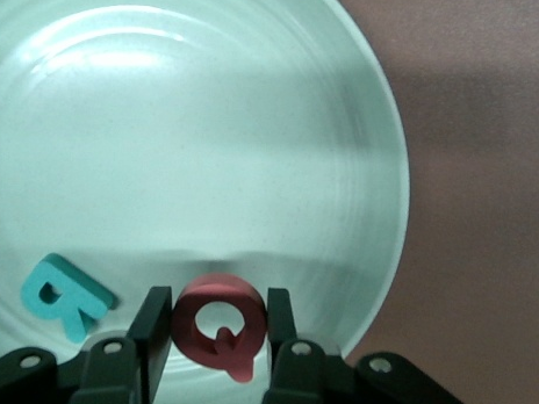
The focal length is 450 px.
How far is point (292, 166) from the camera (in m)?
0.174
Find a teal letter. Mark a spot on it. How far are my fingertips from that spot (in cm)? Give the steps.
Where the fingertips would meet: at (218, 327), depth ≈ 16.4 cm
Teal letter: at (58, 290), depth ≈ 18.4 cm
Forward = object depth - fingertip depth = 18.4 - 16.4 = 2.0 cm
Right of the fingertips ≈ -6.7 cm
Down from the fingertips ≈ -0.7 cm
Distance = sqrt(forward^2 + right^2 + down^2) = sqrt(2.0^2 + (-6.7)^2 + (-0.7)^2) = 7.0 cm
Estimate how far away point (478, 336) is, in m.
0.198
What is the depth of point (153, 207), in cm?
18.0
